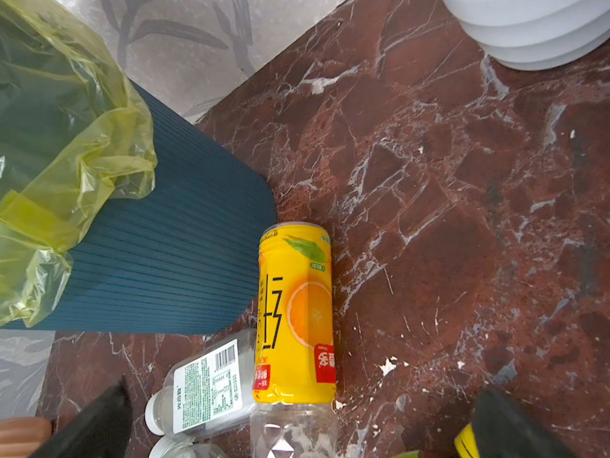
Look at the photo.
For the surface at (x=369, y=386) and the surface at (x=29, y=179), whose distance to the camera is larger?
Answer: surface at (x=369, y=386)
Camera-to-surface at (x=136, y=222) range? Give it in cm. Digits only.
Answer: 25.0
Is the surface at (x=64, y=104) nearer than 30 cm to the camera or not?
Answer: yep
